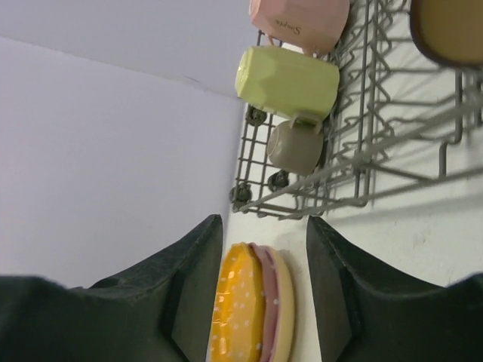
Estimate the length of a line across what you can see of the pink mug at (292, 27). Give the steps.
Physical size ≈ 11.0 cm
Opposite edges: (257, 27), (343, 27)
Apparent size = 343 - 257 = 86 px
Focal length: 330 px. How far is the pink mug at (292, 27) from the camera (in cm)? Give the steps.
Distance from the camera = focal length × physical size / apparent size = 330 × 11.0 / 86 = 42.2 cm
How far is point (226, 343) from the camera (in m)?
0.416
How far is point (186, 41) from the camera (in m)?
0.770
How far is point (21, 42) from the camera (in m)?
0.814
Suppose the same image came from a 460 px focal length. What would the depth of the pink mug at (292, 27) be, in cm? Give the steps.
Distance from the camera = focal length × physical size / apparent size = 460 × 11.0 / 86 = 58.8 cm
